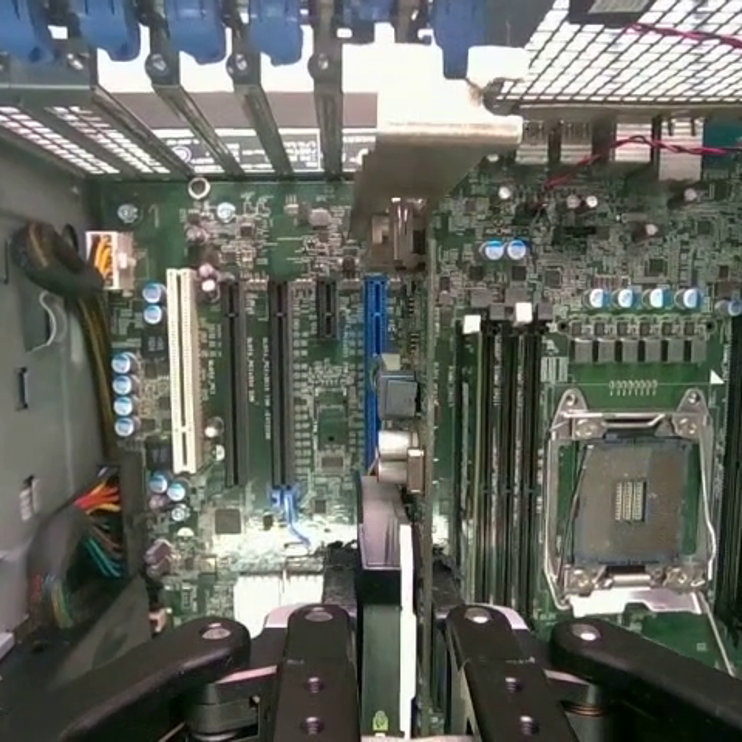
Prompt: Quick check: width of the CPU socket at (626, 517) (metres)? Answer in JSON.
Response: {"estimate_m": 0.074}

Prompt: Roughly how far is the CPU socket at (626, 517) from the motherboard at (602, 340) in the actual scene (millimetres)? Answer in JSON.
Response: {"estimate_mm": 83}

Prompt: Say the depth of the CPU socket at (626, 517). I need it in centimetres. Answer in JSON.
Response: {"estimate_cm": 27.6}

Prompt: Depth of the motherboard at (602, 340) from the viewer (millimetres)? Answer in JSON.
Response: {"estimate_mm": 261}

